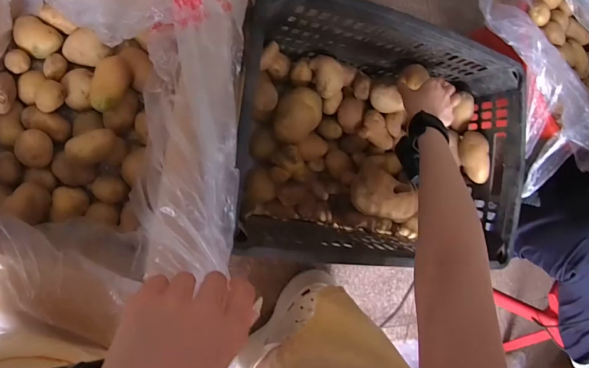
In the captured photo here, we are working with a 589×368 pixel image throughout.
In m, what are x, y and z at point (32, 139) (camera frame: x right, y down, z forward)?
(-0.341, -0.057, 0.422)

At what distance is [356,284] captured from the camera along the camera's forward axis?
805 mm

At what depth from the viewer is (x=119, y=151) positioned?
1.616 feet

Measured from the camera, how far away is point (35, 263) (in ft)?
1.038

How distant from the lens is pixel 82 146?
17.17 inches

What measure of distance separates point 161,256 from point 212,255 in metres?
0.051

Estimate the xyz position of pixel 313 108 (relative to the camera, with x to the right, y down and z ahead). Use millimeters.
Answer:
(34, -124, 635)

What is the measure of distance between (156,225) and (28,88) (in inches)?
12.23

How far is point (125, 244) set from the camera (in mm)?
371

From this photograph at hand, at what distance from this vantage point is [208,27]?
0.350 metres

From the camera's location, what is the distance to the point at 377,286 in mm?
824

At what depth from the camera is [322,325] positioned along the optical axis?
0.553 m

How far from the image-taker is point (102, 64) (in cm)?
46.2

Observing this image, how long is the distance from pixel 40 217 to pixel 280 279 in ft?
1.494

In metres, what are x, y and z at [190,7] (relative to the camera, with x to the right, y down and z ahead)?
(-0.096, -0.173, 0.341)
